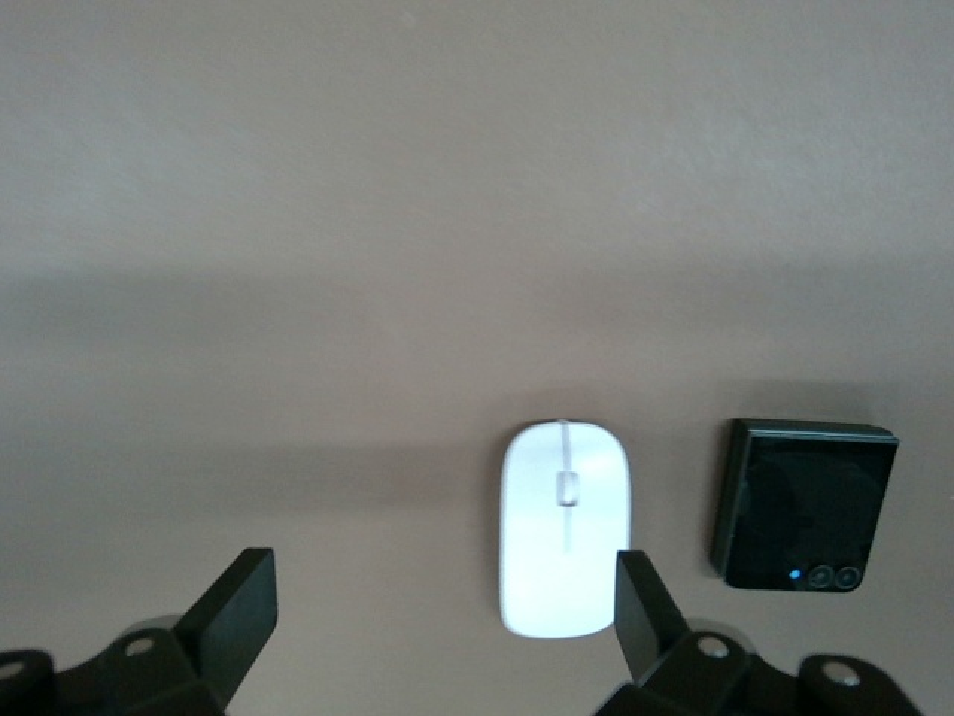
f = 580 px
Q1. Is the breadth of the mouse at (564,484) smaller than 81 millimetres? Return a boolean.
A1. true

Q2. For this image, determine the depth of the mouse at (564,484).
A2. Roughly 0.250 metres from the viewpoint.

